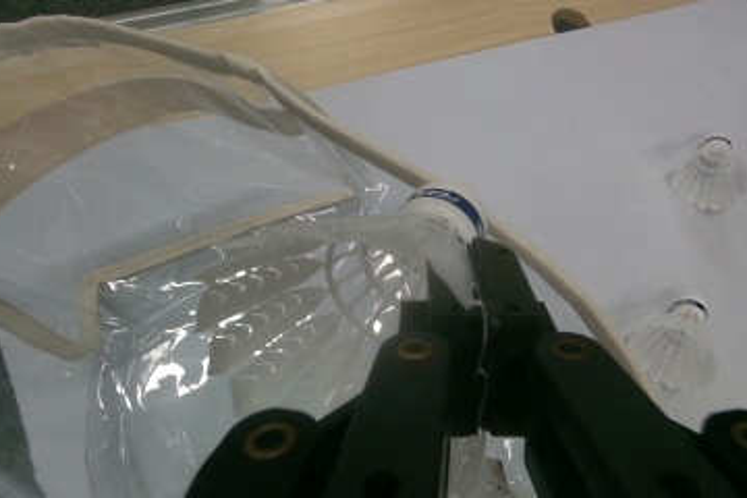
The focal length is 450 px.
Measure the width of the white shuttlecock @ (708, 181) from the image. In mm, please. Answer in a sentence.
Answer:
The estimated width of the white shuttlecock @ (708, 181) is 60 millimeters.
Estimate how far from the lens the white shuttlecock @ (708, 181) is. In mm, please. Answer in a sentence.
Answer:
From where the picture was taken, the white shuttlecock @ (708, 181) is about 444 millimeters away.
